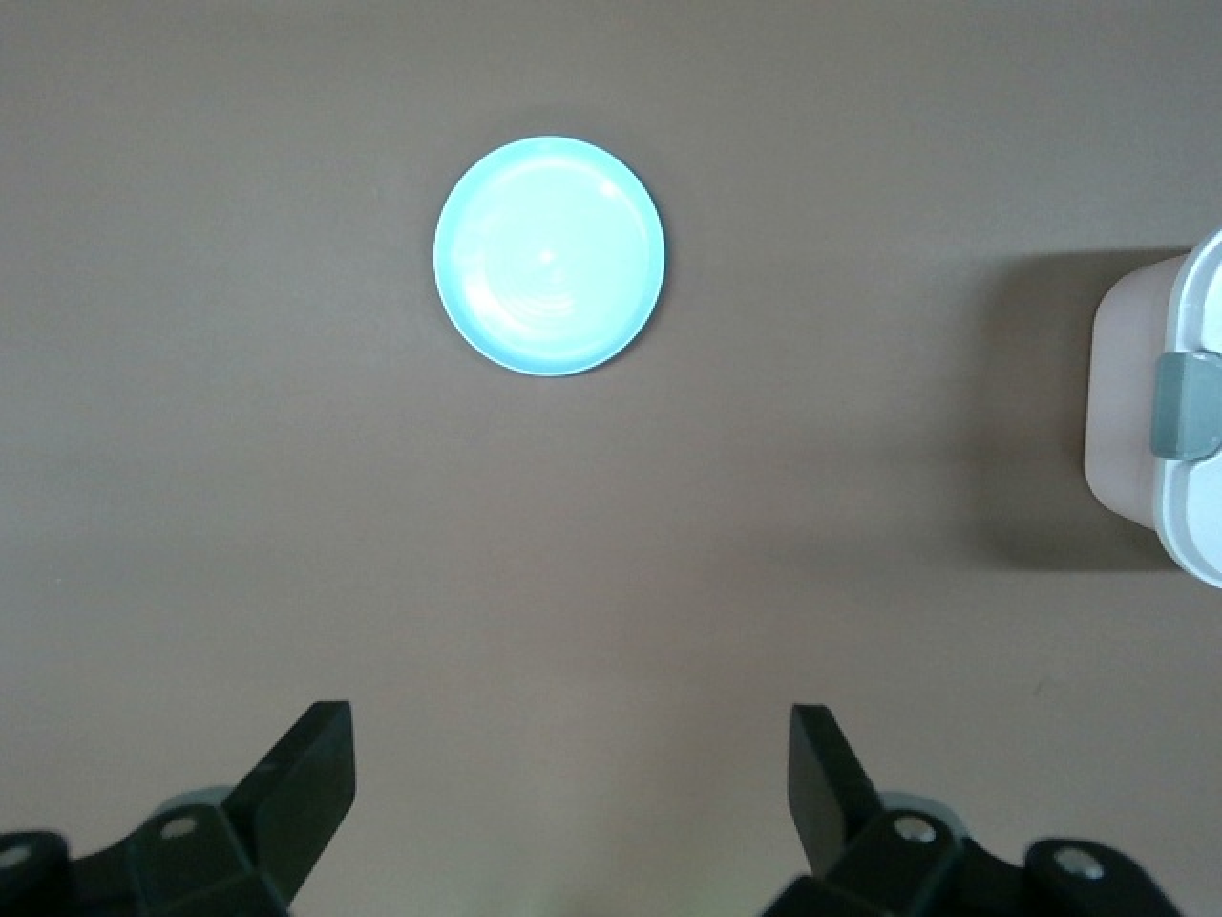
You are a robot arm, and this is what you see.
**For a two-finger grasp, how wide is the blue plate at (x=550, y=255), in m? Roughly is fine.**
It's about 0.19 m across.

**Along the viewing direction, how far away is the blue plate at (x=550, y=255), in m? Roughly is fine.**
0.60 m or so.

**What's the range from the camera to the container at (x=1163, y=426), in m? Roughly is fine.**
It's 0.45 m away.

